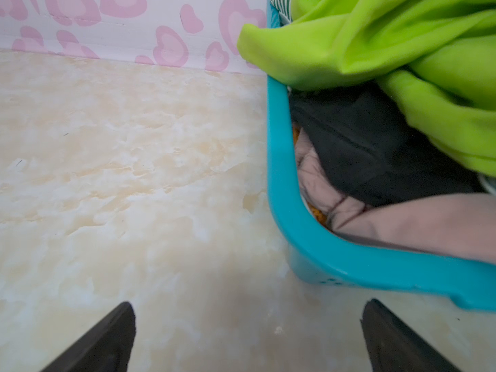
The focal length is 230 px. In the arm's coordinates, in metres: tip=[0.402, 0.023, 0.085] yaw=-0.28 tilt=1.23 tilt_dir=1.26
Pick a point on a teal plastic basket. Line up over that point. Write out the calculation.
Teal plastic basket: at (325, 260)
Where the gripper would land: (233, 350)
Error right in the picture ~ 0.024 m
Error up in the picture ~ 0.007 m
Picture right, in the arm's axes = (cos(yaw), sin(yaw)) = (cos(-0.28), sin(-0.28)) = (0.961, -0.276)
Picture up, in the arm's axes = (-sin(yaw), cos(yaw)) = (0.276, 0.961)
Move = error right * picture right + error up * picture up = 0.024 * (0.961, -0.276) + 0.007 * (0.276, 0.961) = (0.025, 0.000) m
Target = tip + move = (0.402, 0.023) + (0.025, 0.000) = (0.427, 0.023) m
Distance to move = sqrt(0.025**2 + 0.000**2) = 0.025 m
Lined up before moving (within 0.02 m)? 0.025 >= 0.02, so no
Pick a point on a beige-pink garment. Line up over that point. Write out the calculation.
Beige-pink garment: at (478, 227)
Where the gripper would land: (233, 350)
Error right in the picture ~ 0.080 m
Error up in the picture ~ 0.017 m
Picture right, in the arm's axes = (cos(yaw), sin(yaw)) = (cos(-0.28), sin(-0.28)) = (0.961, -0.276)
Picture up, in the arm's axes = (-sin(yaw), cos(yaw)) = (0.276, 0.961)
Move = error right * picture right + error up * picture up = 0.080 * (0.961, -0.276) + 0.017 * (0.276, 0.961) = (0.082, -0.006) m
Target = tip + move = (0.402, 0.023) + (0.082, -0.006) = (0.484, 0.017) m
Distance to move = sqrt(0.082**2 + (-0.006)**2) = 0.082 m
Lined up before moving (within 0.02 m)? 0.082 >= 0.02, so no
